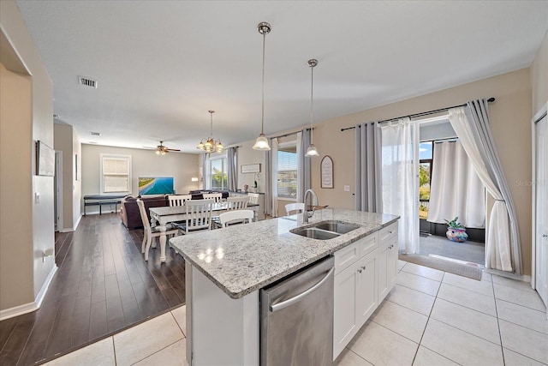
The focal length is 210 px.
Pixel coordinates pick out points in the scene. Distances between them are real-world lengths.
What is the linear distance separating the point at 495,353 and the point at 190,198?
4.93 meters

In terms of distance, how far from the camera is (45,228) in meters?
2.47

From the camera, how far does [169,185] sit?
9445mm

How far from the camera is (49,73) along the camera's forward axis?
2621 mm

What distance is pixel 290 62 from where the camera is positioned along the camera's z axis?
2432 millimetres

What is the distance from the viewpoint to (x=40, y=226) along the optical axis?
7.45 ft

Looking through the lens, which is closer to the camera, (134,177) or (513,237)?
(513,237)

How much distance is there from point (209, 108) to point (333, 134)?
2600mm

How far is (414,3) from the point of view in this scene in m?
1.62

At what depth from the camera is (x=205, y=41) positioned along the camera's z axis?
6.77ft

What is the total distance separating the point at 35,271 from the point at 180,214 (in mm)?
1574

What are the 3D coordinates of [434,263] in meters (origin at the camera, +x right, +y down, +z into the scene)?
(2.40, 1.20, 3.12)

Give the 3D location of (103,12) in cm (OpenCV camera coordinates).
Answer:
(-140, -139, 171)

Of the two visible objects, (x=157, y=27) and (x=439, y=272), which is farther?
(x=439, y=272)

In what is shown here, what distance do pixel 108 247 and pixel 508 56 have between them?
21.3 feet

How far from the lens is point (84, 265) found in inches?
122

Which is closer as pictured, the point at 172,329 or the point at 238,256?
the point at 238,256

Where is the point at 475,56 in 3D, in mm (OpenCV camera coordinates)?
(2242, -1409, 2320)

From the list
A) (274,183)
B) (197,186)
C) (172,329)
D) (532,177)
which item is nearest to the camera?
(172,329)

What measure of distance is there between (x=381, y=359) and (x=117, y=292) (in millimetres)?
2703

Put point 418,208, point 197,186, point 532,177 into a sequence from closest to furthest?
point 532,177
point 418,208
point 197,186

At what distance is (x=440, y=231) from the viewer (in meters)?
4.63

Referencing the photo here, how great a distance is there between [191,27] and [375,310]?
3.17 metres
